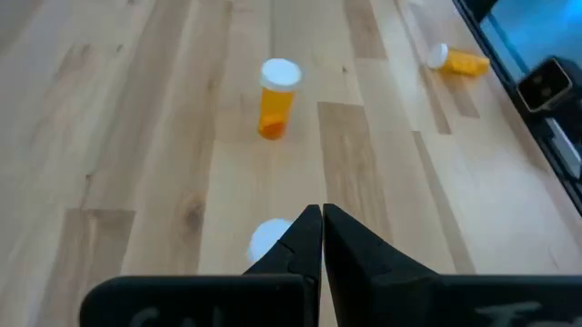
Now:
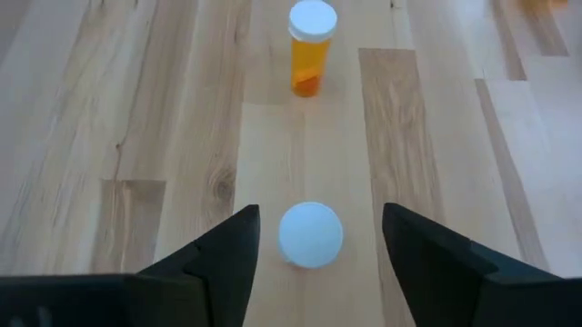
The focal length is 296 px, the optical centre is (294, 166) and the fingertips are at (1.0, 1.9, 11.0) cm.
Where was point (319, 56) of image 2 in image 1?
[285, 104]
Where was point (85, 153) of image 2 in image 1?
[52, 182]
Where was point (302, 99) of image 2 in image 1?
[268, 141]
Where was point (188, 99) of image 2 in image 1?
[162, 136]
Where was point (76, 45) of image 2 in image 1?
[53, 85]
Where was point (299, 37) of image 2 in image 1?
[269, 87]
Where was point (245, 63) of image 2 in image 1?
[218, 106]
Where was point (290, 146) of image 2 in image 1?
[257, 181]
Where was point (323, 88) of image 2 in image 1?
[287, 132]
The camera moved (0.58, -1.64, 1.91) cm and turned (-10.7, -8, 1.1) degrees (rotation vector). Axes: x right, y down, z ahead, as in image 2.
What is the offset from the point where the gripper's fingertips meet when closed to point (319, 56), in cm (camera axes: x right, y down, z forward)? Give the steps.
Match in image 1: (285, 104)
Lens distortion: small
Corrected for the turn = (285, 104) rotated by (10.7, 8, -1.1) degrees = (325, 42)
Disparity in y = 42 - 56 = -14 px
Pixels from centre = 42 - 166 = -124 px
Depth = (focal length × move down - pixels from centre × move ahead) / disparity = (296 × (-1.64) - (-124) × 1.91) / (-14) = (-485.44 - (-236.84)) / (-14) = -248.6 / (-14) = 17.8 cm
Right of the camera = (x - centre x) × depth / focal length = (319 - 294) × 17.8 / 296 = 1.5 cm
Down from the camera = (y - centre y) × depth / focal length = (56 - 166) × 17.8 / 296 = -6.6 cm
From the fingertips = (right, down, depth) - fingertips = (1.5, -6.6, 17.8) - (1.0, 1.9, 11.0) = (0.5, -8.5, 6.8) cm
Would closing now pinch that exact spot? no
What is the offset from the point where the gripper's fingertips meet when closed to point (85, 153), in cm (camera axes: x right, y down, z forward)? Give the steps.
Match in image 1: (52, 182)
Lens distortion: small
Corrected for the turn = (52, 182) rotated by (10.7, 8, -1.1) degrees = (113, 131)
Disparity in x = 113 - 85 = 28 px
Pixels from centre = 113 - 294 = -181 px
Depth = (focal length × move right - pixels from centre × move ahead) / disparity = (296 × 0.58 - (-181) × 1.91) / 28 = (171.68 - (-345.71)) / 28 = 517.39 / 28 = 18.5 cm
Right of the camera = (x - centre x) × depth / focal length = (85 - 294) × 18.5 / 296 = -13.1 cm
Down from the camera = (y - centre y) × depth / focal length = (153 - 166) × 18.5 / 296 = -0.8 cm
From the fingertips = (right, down, depth) - fingertips = (-13.1, -0.8, 18.5) - (1.0, 1.9, 11.0) = (-14.1, -2.7, 7.5) cm
Would closing now pinch that exact spot? no
